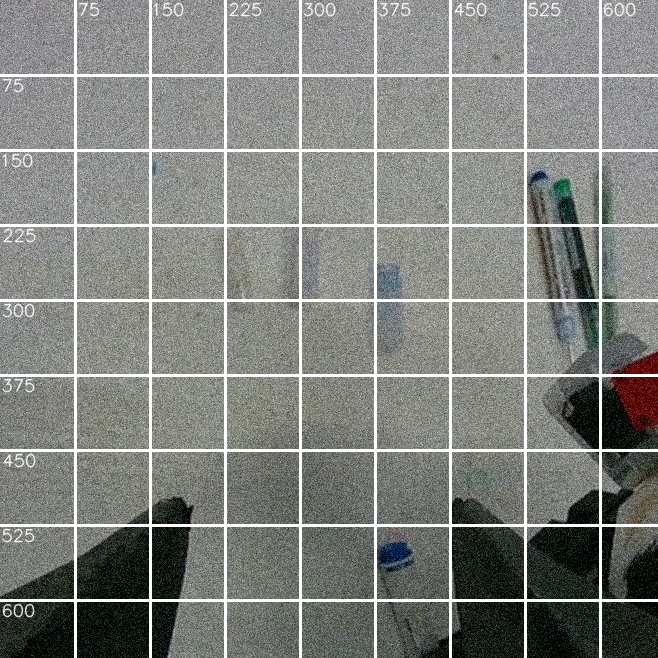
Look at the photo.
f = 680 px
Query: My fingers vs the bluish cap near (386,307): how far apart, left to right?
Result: Looks like 2.0cm right.
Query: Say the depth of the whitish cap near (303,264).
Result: I'd say 31.3cm.
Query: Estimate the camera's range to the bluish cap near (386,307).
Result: It's about 33.5cm away.
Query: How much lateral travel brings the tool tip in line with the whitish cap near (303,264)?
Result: Roughly 1.9cm left for the whitish cap near (303,264).
